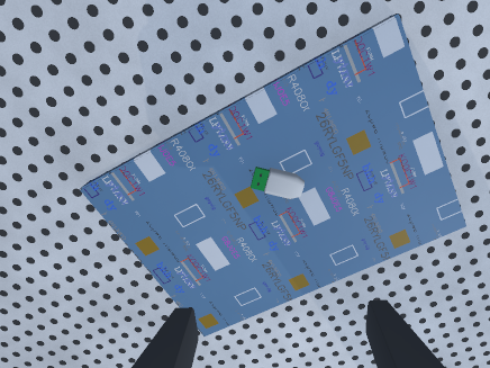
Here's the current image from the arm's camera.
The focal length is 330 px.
in the cam frame, jaws up or down toward the book near [307, 132] -> up
Quick one: gripper-relative move to point [453, 17], all three components, in centimetres? Number only. Positive means right and down and forward. -> (10.2, -9.3, 13.4)
The book near [307, 132] - right of the hand or not? -> Yes.
Tell me the along-axis distance from the gripper's tips to the book near [307, 132]. Use centimetres. Number only. -> 12.2
How far does the plug near [278, 182] sit from the gripper fingertips, in centimetres? Number only. -> 11.2
Check: point [220, 186] lies to the left of the end effector? -> Yes.
